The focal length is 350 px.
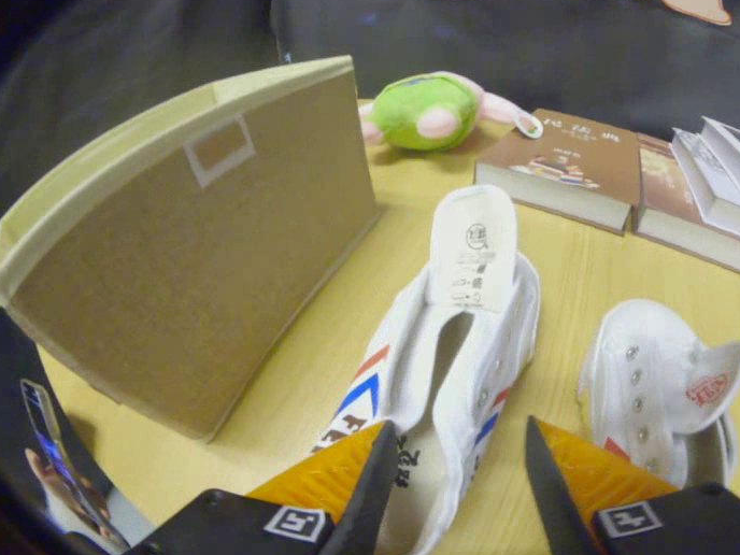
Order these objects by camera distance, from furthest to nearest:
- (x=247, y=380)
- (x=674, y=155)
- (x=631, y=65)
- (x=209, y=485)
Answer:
(x=631, y=65) → (x=674, y=155) → (x=247, y=380) → (x=209, y=485)

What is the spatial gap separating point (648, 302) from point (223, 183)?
26.1 cm

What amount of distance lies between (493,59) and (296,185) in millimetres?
636

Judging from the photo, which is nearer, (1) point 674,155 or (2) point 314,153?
(2) point 314,153

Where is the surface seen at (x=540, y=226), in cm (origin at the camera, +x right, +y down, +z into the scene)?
(15.7, -5.7, 30.1)

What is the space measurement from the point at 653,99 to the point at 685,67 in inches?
4.70

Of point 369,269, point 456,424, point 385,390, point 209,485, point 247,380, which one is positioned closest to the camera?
point 456,424

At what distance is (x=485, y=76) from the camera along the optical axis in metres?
0.613

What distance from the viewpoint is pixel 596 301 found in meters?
0.230

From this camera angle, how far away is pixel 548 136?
1.246 feet

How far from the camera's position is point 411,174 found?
1.290 ft

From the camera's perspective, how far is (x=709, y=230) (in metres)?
0.218

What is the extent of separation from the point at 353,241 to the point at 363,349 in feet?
0.393

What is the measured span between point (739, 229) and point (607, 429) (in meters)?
0.288

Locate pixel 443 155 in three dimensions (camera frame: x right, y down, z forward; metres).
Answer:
(0.086, -0.180, 0.421)

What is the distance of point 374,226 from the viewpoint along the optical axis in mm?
330

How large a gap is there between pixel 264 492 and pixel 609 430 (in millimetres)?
161

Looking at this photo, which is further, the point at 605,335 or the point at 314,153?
the point at 314,153

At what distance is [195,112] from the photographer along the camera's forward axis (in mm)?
298

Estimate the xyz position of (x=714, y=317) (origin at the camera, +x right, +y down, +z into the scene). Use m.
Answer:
(0.286, 0.038, 0.190)

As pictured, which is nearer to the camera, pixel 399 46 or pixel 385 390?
pixel 385 390

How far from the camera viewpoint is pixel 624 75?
0.442m

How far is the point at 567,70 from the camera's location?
0.509 meters
